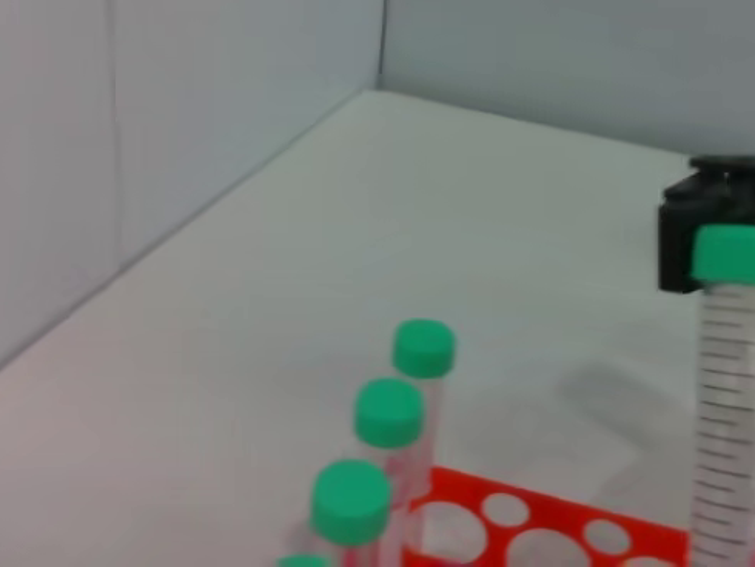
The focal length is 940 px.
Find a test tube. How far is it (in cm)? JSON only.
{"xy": [353, 490], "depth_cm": 24.3}
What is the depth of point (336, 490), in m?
0.242
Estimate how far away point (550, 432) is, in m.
0.454
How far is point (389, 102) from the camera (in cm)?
80.4
